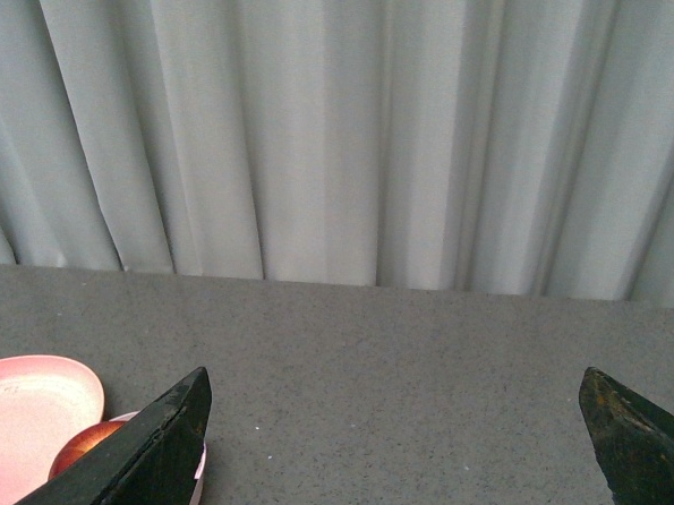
Q1. The apple, left or right of the fingertips, and how much, in inches?
A1. Left by 8 in

